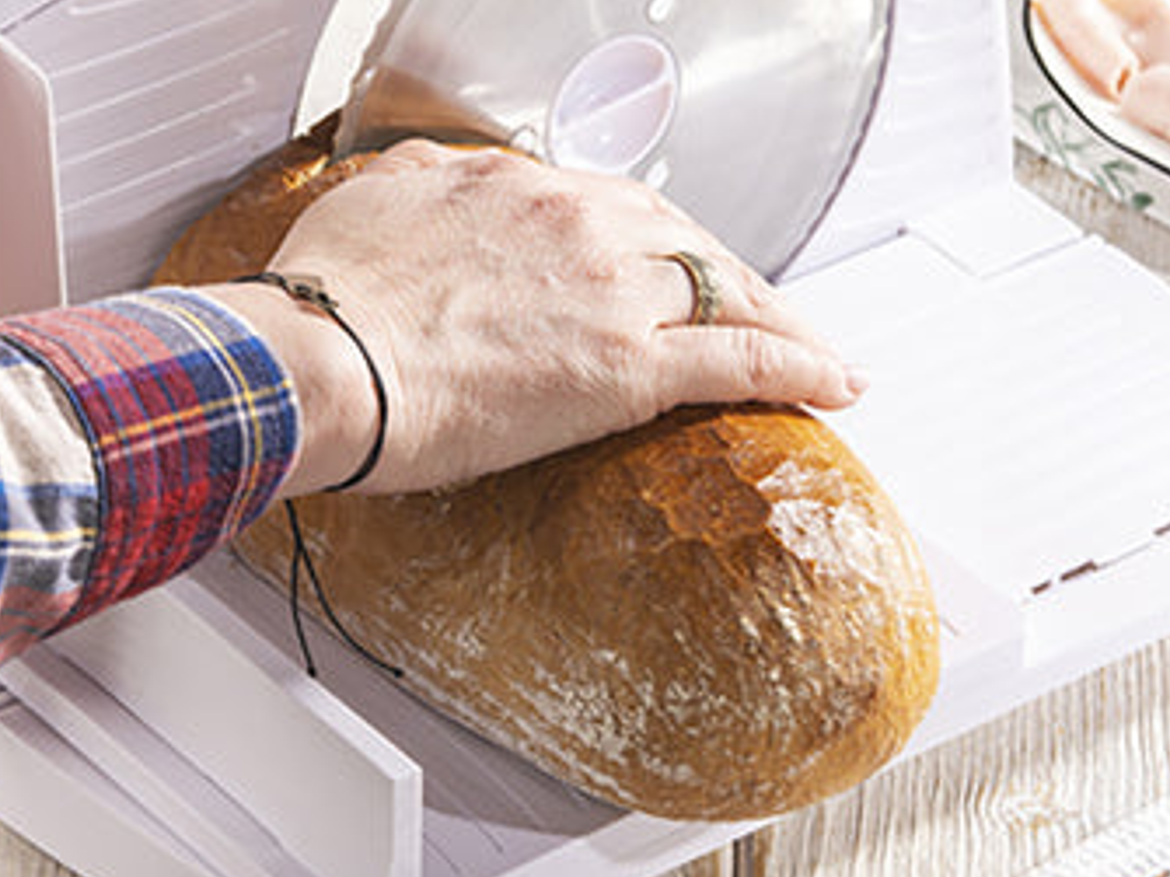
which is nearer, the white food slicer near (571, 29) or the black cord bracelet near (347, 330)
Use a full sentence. Between the white food slicer near (571, 29) and the black cord bracelet near (347, 330), the one more in the foreground is the black cord bracelet.
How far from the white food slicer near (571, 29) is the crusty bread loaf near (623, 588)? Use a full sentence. The Euclidean distance from the crusty bread loaf near (623, 588) to the white food slicer near (571, 29) measures 21.5 centimetres.
